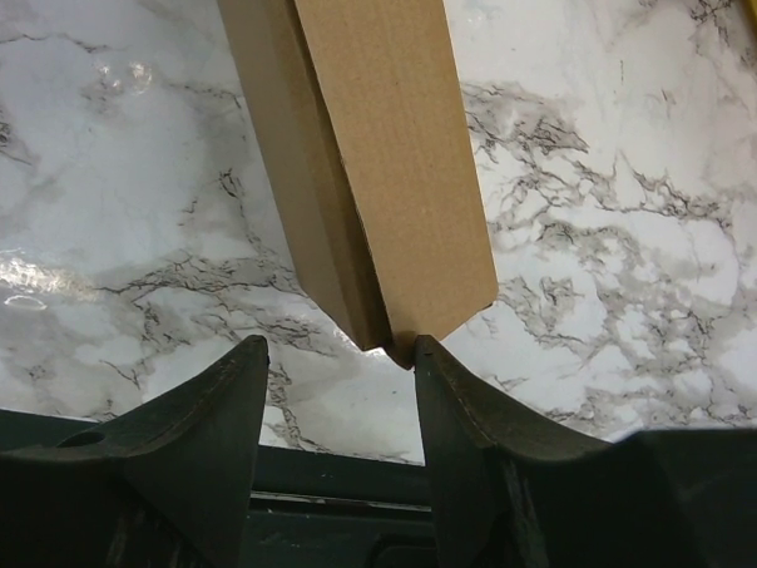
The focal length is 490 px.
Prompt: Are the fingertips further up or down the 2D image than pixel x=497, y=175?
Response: Down

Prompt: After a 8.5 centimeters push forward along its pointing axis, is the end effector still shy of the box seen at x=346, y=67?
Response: No

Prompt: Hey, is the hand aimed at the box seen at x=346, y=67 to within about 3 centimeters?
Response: No

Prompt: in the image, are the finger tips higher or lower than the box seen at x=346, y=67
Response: Lower

